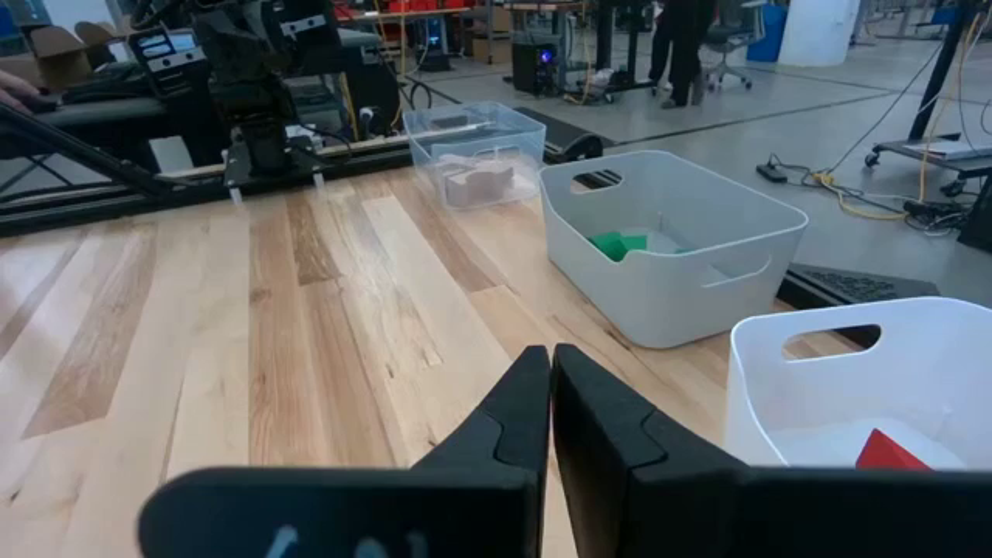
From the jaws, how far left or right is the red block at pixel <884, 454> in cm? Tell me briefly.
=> Roughly 17.0cm to the right.
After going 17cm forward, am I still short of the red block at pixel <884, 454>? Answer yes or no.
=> No
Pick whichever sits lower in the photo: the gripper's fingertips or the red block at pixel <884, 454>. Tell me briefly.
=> In the photo, the red block at pixel <884, 454> appears lower than the gripper's fingertips.
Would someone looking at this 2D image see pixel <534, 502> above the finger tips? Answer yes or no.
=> No.
